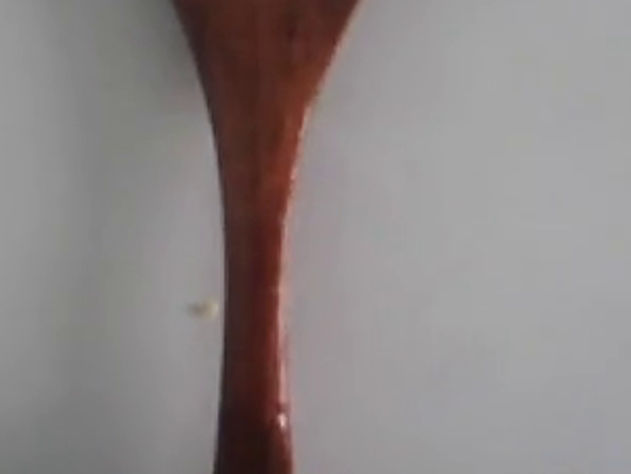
(1) What's the camera depth reading for the wooden spoon at 254,349 (mm)? Return JSON.
Solution: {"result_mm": 138}
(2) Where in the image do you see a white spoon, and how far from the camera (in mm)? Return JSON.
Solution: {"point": null, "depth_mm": null}
